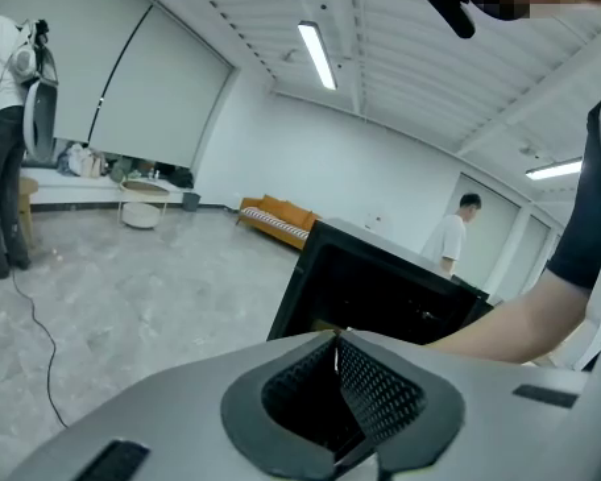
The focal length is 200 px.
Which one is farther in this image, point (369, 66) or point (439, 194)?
point (439, 194)

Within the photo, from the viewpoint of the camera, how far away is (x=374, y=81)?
222.4 cm

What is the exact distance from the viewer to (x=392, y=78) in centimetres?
198.9

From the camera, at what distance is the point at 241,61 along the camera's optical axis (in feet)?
8.721

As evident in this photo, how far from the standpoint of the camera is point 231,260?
2.330 metres

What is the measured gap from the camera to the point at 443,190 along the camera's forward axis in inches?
115.12

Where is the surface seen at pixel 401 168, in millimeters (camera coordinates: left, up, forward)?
(-1789, 1320, 3123)

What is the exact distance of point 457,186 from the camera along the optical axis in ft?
9.444

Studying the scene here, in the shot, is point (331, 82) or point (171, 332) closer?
point (171, 332)

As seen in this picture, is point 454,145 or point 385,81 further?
point 454,145

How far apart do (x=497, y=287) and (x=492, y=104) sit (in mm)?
3381

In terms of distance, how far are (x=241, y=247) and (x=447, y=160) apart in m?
3.814

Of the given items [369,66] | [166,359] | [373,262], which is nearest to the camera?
[373,262]

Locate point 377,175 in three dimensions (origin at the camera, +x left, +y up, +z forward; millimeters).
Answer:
(-1370, 1176, 3269)

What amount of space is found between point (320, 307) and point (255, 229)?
10.854 ft

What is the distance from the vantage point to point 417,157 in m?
3.014

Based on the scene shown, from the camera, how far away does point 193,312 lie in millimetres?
1391

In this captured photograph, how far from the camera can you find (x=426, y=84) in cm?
176.0

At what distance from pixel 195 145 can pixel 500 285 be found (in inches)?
252.23

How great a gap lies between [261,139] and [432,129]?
332.4 cm

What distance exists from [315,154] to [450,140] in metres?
2.540

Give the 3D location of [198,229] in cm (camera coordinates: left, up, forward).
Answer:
(147.0, 14.1, 276.0)

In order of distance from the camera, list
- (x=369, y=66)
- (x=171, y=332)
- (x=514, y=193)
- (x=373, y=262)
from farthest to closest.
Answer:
1. (x=514, y=193)
2. (x=369, y=66)
3. (x=171, y=332)
4. (x=373, y=262)
